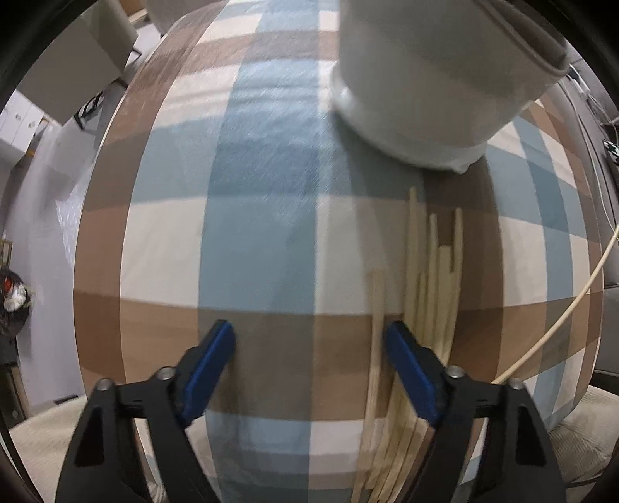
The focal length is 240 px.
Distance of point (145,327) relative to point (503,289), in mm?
Approximately 228 millimetres.
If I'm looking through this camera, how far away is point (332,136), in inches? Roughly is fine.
Roughly 5 inches from the viewpoint.
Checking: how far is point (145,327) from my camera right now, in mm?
About 116 millimetres from the camera.
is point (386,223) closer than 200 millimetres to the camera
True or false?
true
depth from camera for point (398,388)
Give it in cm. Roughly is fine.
Point (398,388) sits about 11 centimetres away.
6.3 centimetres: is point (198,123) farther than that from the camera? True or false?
true
